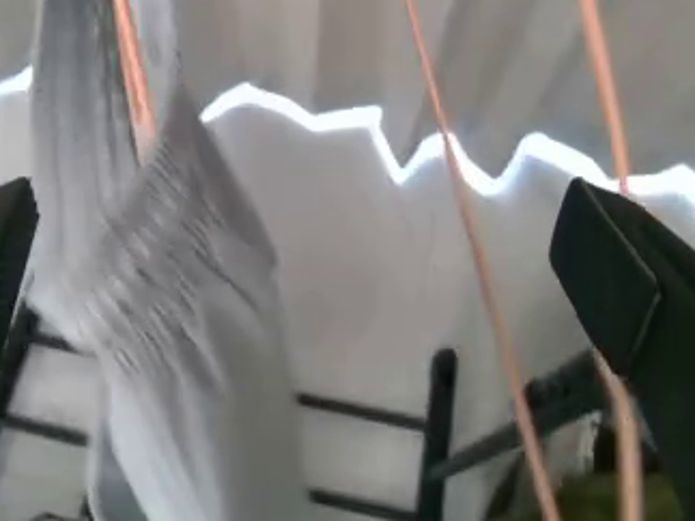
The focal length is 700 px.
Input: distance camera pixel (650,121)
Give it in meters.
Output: I'd say 1.214 meters.
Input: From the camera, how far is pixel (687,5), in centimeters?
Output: It's roughly 98.5 centimeters from the lens.
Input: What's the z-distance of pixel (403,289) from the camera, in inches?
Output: Approximately 49.6 inches.
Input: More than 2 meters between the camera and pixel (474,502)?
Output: no
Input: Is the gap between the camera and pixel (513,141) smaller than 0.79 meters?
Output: no
